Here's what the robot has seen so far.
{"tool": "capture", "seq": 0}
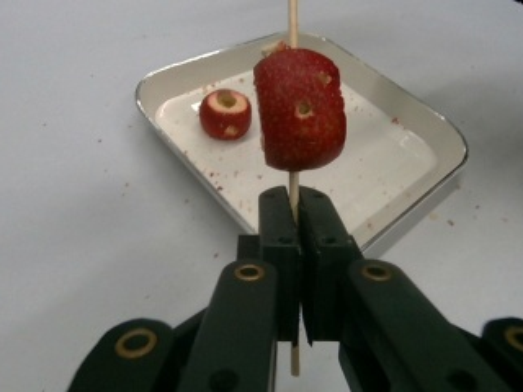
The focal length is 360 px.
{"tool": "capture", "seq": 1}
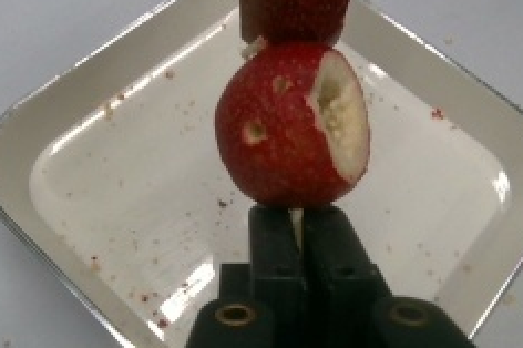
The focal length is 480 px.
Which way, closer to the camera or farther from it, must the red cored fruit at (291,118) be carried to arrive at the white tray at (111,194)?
farther
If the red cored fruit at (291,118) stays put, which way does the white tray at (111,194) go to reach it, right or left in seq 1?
right
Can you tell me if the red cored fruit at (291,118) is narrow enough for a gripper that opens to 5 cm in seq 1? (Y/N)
Y
